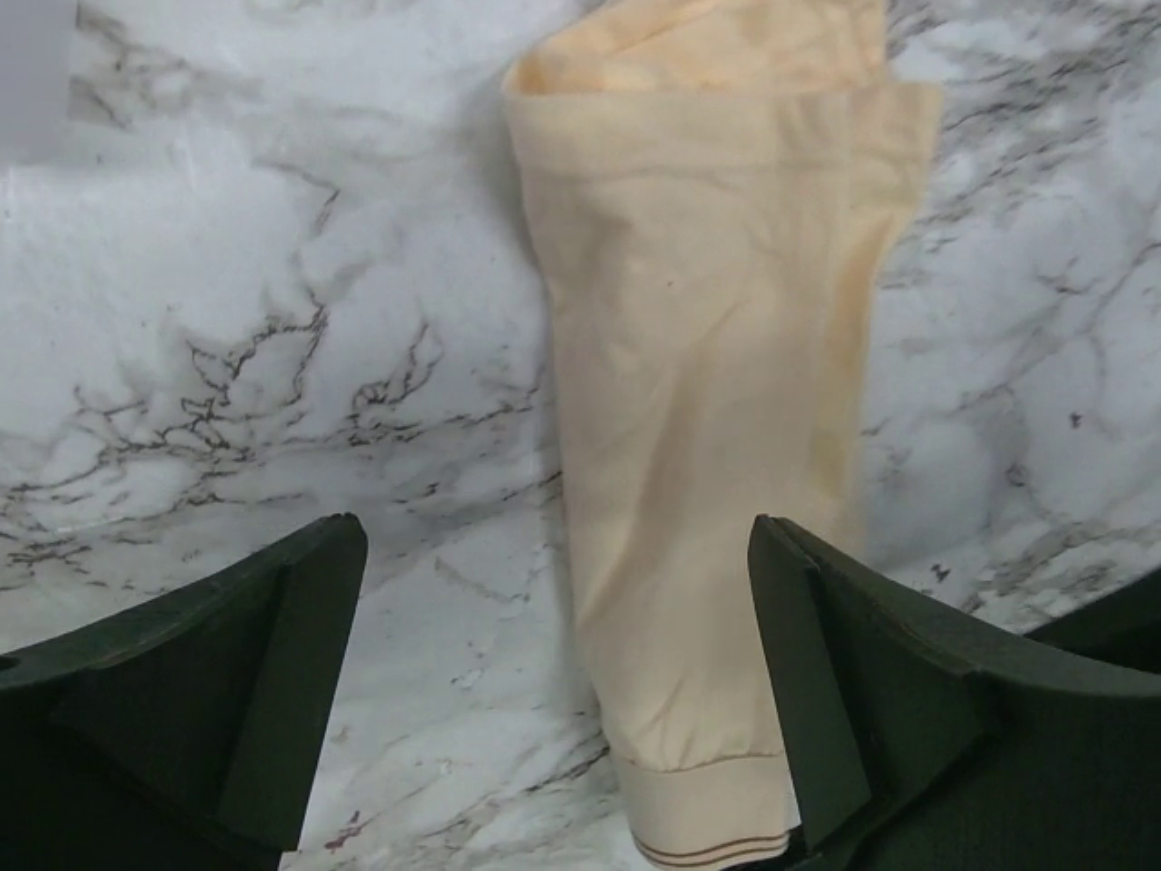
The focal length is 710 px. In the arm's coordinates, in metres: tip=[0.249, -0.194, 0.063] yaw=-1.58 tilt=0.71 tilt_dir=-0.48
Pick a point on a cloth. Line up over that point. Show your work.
Cloth: pixel (722, 155)
Going straight down, the gripper lands at: (497, 473)
Error right in the picture ≈ 0.051 m
Error up in the picture ≈ 0.079 m
Picture right, in the arm's axes = (cos(yaw), sin(yaw)) = (cos(-1.58), sin(-1.58)) = (-0.009, -1.000)
Picture up, in the arm's axes = (-sin(yaw), cos(yaw)) = (1.000, -0.009)
Move = error right * picture right + error up * picture up = 0.051 * (-0.009, -1.000) + 0.079 * (1.000, -0.009) = (0.079, -0.052) m
New position = tip + move = (0.249, -0.194) + (0.079, -0.052) = (0.328, -0.246) m
Distance to move = sqrt(0.079^2 + (-0.052)^2) = 0.095 m
Lined up to begin with (within 0.02 m)? 0.095 >= 0.02, so no
